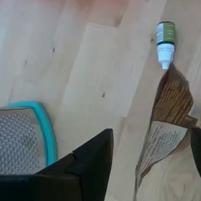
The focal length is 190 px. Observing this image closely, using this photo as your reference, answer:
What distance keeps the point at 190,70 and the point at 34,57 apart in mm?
218

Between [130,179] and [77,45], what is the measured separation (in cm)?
18.0

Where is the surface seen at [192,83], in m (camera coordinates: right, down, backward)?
(0.095, -0.018, -0.185)

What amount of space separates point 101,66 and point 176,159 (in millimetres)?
139

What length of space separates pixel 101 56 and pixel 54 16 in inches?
3.88

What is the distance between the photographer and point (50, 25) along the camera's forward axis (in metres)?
0.284

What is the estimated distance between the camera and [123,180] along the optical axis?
215 mm

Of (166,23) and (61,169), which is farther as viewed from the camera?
(166,23)

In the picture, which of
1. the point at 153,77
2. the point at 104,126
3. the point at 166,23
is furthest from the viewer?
the point at 104,126

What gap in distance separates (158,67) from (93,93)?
0.087 meters

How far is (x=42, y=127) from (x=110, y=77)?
111 mm

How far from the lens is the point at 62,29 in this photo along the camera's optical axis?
0.273 meters

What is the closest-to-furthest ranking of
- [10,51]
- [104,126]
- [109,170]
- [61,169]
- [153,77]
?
1. [61,169]
2. [109,170]
3. [153,77]
4. [104,126]
5. [10,51]

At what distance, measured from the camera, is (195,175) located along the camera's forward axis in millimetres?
178

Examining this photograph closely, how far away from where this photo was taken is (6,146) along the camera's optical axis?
218 mm

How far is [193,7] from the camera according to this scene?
0.189m

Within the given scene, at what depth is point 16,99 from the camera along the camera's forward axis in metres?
0.305

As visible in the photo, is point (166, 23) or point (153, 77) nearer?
point (166, 23)

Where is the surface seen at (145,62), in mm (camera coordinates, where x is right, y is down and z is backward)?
(52, -43, -211)

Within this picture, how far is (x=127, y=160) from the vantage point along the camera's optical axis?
214 millimetres

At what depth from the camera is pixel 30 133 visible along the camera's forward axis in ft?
0.805

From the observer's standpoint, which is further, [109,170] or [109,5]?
[109,5]

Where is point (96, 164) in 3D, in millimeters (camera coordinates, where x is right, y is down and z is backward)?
(-1, 25, -76)
